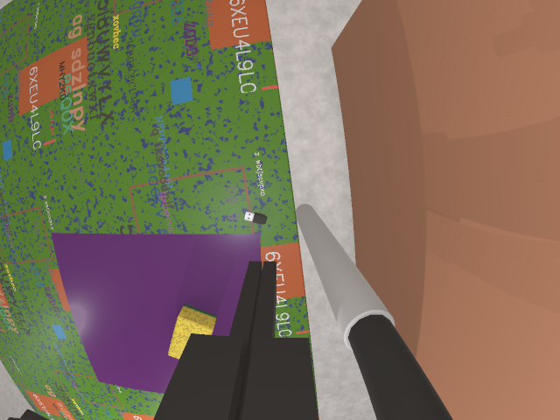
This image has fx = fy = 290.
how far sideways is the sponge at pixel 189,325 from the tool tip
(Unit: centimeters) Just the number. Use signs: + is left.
12.7

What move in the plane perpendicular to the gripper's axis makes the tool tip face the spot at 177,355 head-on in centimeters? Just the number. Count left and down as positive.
(15.8, 25.0)

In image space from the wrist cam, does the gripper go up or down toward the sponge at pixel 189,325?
down

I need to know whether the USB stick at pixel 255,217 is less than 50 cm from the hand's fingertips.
Yes.

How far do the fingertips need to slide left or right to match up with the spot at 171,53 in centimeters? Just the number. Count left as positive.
14.8

